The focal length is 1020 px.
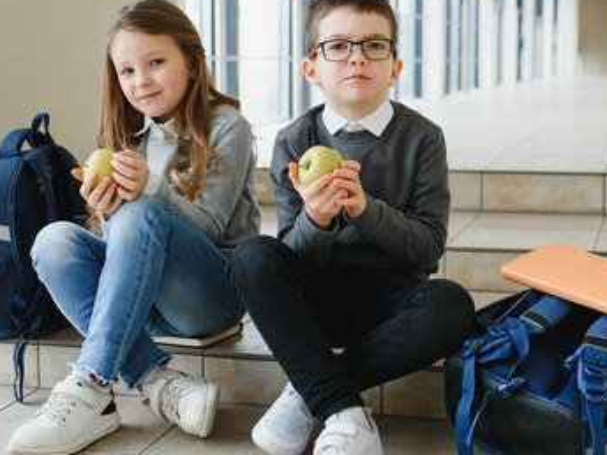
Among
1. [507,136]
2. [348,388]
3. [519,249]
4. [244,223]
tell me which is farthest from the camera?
[507,136]

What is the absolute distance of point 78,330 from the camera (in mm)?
2133

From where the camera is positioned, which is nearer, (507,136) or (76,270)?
(76,270)

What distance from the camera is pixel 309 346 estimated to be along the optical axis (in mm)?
1728

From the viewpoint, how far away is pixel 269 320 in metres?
1.74

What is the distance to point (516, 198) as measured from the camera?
3.17 m

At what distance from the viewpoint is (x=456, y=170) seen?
3.23m

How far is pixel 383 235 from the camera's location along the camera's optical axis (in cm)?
175

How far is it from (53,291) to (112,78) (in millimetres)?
429

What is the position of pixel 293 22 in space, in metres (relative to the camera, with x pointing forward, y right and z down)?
(5.63, -0.05, -1.14)

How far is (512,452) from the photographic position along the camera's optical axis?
1712 millimetres

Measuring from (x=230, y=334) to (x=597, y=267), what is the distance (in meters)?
0.80

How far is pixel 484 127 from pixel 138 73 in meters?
3.49

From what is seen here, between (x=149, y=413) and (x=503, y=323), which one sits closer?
(x=503, y=323)

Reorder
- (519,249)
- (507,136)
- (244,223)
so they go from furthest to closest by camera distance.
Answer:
(507,136) → (519,249) → (244,223)

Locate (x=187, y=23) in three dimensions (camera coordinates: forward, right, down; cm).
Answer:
(203, -23, -40)

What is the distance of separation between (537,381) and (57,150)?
1.14 metres

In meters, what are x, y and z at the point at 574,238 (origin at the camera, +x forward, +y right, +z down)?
(2.71, 0.73, 0.03)

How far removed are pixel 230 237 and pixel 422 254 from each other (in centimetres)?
42

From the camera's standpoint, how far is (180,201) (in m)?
1.93

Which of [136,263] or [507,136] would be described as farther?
[507,136]

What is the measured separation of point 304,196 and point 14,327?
84cm

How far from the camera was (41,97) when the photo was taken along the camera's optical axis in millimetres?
2791
